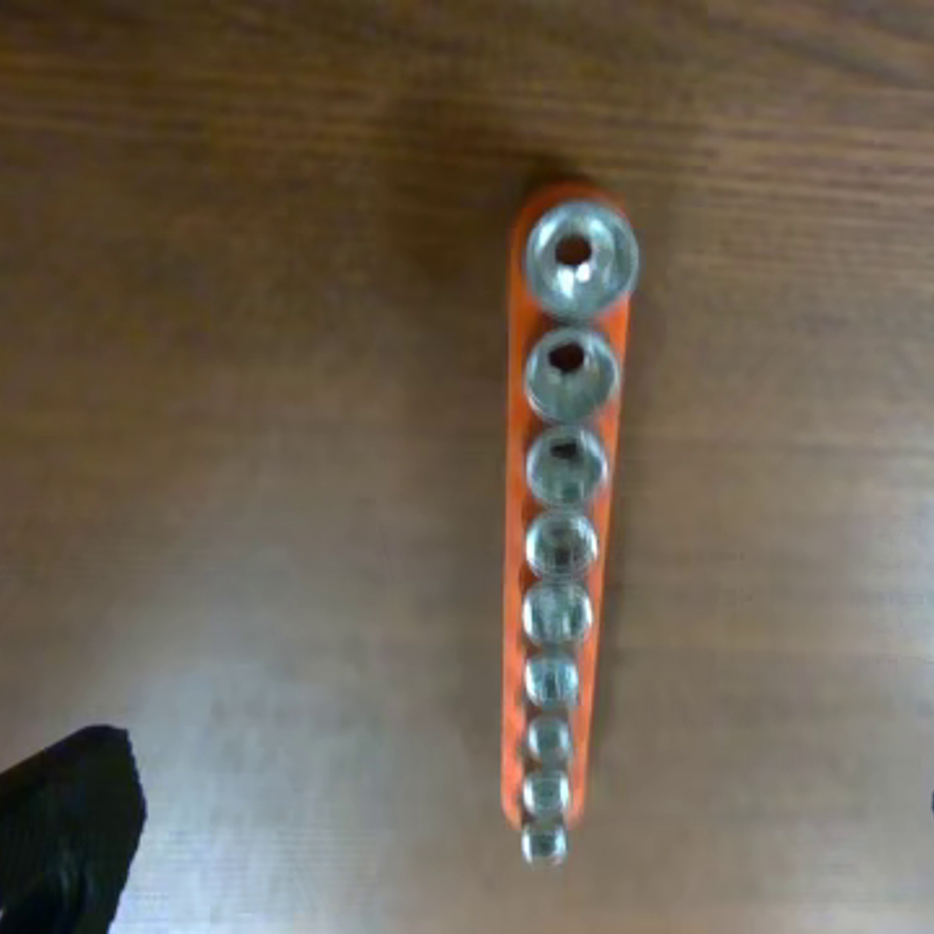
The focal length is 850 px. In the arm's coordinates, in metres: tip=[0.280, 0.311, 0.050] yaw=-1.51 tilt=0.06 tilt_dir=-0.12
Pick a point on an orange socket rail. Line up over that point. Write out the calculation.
Orange socket rail: at (533, 323)
Where the gripper would land: (536, 577)
Error right in the image ≈ -0.001 m
Error up in the image ≈ 0.040 m
Image right, in the arm's axes = (cos(yaw), sin(yaw)) = (cos(-1.51), sin(-1.51)) = (0.061, -0.998)
Image up, in the arm's axes = (-sin(yaw), cos(yaw)) = (0.998, 0.061)
Move = error right × image right + error up × image up = -0.001 × (0.061, -0.998) + 0.040 × (0.998, 0.061) = (0.040, 0.003) m
Goal = tip + move = (0.280, 0.311) + (0.040, 0.003) = (0.320, 0.314) m
Length of the move = √(0.040² + 0.003²) = 0.040 m
Lined up already (within 0.02 m)? 0.040 ≥ 0.02, so no
